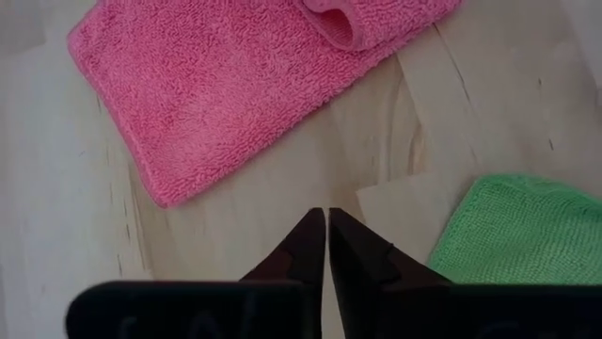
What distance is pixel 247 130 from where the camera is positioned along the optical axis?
0.187m

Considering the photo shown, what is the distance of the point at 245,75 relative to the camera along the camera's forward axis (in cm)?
19.1

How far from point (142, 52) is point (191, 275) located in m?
0.150

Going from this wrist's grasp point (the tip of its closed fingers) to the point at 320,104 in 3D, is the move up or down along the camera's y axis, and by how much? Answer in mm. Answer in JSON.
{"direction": "up", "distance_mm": 59}

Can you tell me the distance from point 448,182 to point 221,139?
0.135 m

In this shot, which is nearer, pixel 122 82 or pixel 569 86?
pixel 569 86

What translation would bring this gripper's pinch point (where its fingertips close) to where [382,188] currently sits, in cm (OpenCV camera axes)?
(3.5, -1.0, 6.4)

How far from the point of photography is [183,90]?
0.645 ft

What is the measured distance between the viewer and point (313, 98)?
183 millimetres

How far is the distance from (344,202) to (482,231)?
7.3 centimetres

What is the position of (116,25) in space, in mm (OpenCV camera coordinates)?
(-128, -100, 206)

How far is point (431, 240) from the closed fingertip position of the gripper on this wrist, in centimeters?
8.5

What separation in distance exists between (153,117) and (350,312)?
0.579 feet

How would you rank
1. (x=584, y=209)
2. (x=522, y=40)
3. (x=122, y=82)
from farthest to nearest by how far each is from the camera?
(x=122, y=82) > (x=522, y=40) > (x=584, y=209)

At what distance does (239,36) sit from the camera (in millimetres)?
193

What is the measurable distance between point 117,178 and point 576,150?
0.887ft

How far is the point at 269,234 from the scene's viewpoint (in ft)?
0.592

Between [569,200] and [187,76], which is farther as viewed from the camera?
[187,76]

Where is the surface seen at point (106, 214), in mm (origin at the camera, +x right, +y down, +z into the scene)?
(-129, 27, 198)

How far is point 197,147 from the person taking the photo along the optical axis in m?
0.191

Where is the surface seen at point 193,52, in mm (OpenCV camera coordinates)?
(-72, -78, 197)

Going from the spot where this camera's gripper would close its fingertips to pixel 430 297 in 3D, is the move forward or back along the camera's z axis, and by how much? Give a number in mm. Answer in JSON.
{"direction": "back", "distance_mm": 67}

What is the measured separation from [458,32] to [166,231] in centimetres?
21.2

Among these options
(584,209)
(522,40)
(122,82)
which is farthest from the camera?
(122,82)

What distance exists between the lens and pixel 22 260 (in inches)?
8.07

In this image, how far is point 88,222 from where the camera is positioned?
200 millimetres

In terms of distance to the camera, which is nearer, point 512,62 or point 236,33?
point 512,62
